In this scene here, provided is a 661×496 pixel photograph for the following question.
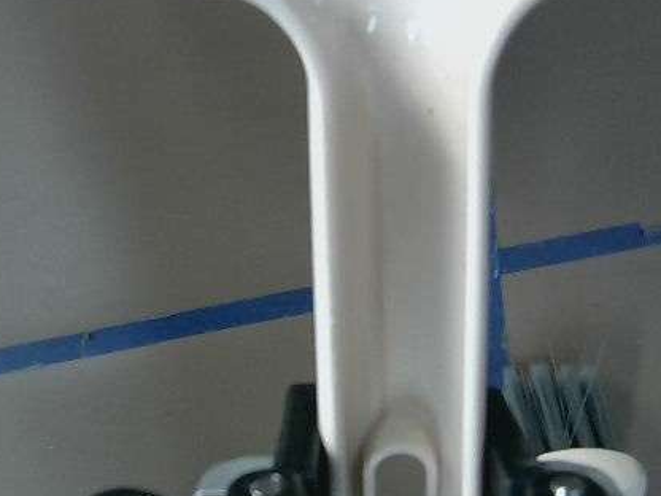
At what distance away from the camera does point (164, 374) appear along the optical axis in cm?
24.6

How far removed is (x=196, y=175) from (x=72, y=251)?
1.83 inches

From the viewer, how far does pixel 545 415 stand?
0.843ft

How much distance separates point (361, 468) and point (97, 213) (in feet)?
0.42

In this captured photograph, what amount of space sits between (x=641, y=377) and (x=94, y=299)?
18.8 cm

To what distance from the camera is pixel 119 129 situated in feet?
0.72

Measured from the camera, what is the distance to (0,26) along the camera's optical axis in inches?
8.24

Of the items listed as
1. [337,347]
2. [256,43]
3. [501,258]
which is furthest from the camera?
[501,258]

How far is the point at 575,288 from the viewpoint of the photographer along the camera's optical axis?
0.800ft

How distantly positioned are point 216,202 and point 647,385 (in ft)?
0.53

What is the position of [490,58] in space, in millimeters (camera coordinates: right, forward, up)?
(30, 138, 36)

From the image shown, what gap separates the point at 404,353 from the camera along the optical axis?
0.482ft

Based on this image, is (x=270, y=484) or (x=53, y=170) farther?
(x=53, y=170)

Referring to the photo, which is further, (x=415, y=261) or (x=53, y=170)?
(x=53, y=170)

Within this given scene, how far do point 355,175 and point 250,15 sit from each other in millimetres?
92

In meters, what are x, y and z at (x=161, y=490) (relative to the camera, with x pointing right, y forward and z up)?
(-0.060, 0.260, -0.086)

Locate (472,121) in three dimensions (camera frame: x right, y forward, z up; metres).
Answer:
(0.026, 0.137, 0.023)

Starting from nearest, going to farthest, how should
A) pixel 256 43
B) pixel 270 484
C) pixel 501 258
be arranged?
pixel 270 484, pixel 256 43, pixel 501 258

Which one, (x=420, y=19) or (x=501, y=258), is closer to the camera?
(x=420, y=19)

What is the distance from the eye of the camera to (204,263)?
23.5 cm

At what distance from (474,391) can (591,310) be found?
126 mm

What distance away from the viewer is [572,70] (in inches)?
8.75

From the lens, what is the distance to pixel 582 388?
0.26m
